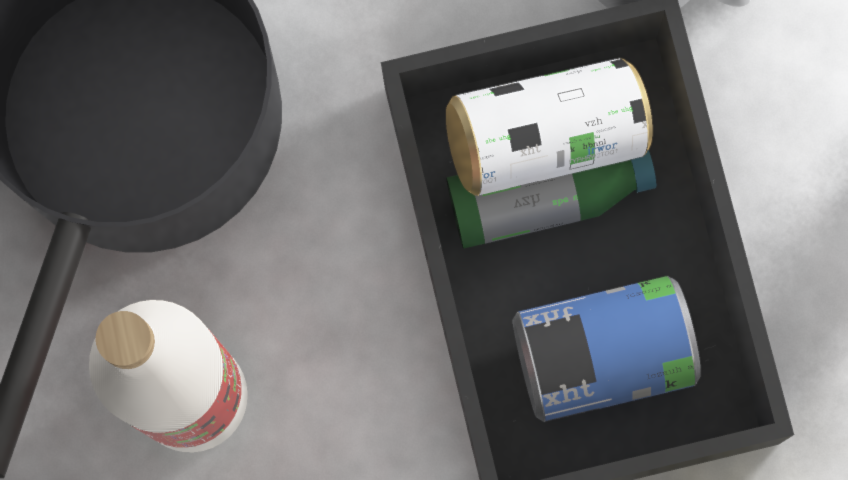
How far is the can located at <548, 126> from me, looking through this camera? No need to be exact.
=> 1.4m
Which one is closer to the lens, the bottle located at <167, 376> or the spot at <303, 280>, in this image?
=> the bottle located at <167, 376>
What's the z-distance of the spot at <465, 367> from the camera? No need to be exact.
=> 1.4m
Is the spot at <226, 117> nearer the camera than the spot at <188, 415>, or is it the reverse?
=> the spot at <188, 415>
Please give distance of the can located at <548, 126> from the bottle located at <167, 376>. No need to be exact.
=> 0.3m
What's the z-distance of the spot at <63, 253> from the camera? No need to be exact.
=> 1.4m
